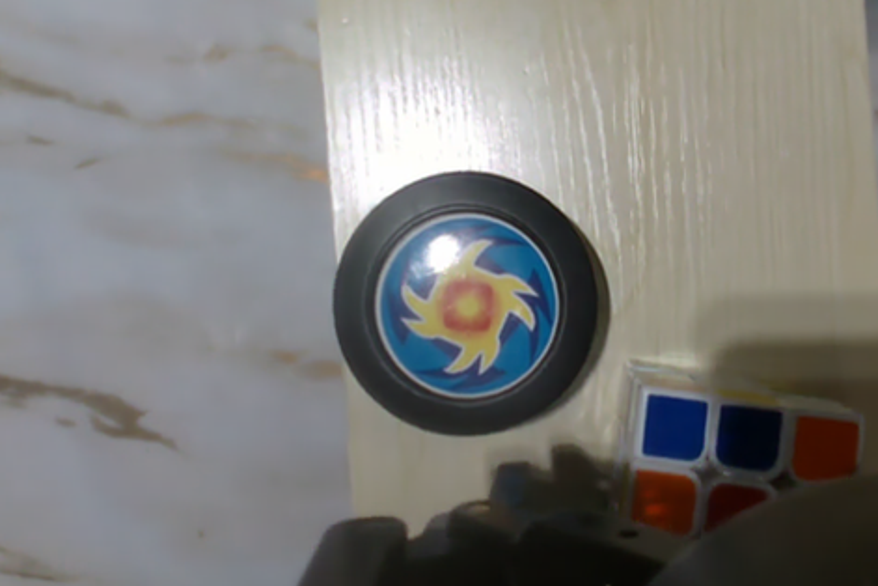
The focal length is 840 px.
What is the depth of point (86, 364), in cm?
38.8
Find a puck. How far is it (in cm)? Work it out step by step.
Location: (465, 280)
Edges: (334, 303), (599, 303)
Span in pixels = 599 - 334 = 265 px
Physical span ≈ 7.3 cm
Depth = focal length × physical span / span in pixels = 840 × 7.3 / 265 = 23.1 cm
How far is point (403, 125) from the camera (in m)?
0.259
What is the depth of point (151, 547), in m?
0.388
